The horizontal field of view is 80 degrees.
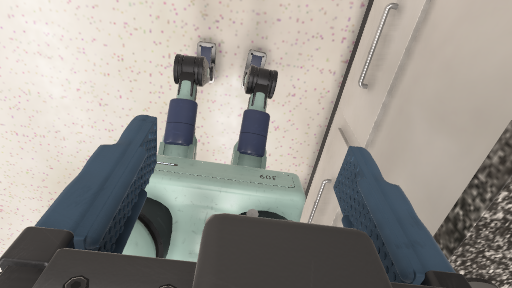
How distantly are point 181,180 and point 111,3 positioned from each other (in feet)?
3.00

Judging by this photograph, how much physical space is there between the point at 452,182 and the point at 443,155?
0.06m

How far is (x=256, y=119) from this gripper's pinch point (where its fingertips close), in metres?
0.63

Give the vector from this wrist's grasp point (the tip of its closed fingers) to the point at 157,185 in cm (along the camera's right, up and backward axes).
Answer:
(-17.2, -6.8, -38.7)

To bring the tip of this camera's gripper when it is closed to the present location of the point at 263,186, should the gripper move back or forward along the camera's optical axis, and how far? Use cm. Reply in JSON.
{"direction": "forward", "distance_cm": 41.3}

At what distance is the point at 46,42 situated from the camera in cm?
119.9

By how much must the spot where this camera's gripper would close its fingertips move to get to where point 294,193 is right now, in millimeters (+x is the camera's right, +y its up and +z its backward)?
(74, -86, -413)

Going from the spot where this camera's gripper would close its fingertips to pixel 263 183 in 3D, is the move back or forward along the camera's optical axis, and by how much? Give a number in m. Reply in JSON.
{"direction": "forward", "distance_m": 0.420}

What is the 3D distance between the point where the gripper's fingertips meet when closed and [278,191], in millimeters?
420

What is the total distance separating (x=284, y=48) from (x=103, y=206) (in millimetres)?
1206

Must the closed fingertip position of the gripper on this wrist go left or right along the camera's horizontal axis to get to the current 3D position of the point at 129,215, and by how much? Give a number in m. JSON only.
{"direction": "left", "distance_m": 0.047}

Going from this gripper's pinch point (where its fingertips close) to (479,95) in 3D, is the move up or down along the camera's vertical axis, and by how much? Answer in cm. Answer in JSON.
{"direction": "up", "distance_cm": 9.4}

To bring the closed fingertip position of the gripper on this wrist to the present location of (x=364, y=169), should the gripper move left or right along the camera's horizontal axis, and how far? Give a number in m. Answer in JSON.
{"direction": "right", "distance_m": 0.051}

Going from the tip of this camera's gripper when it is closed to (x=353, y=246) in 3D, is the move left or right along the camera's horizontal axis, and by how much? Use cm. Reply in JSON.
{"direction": "right", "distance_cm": 1.9}

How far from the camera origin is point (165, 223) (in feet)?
1.78

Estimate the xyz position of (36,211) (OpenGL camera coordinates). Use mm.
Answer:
(-1178, -362, -1652)

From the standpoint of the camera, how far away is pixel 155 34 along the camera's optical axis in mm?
1188

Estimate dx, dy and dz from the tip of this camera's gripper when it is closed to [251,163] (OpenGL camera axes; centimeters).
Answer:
(-0.9, -4.3, -60.8)

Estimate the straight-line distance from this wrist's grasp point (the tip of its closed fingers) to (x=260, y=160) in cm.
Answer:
62.1

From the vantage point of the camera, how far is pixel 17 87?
129.2cm
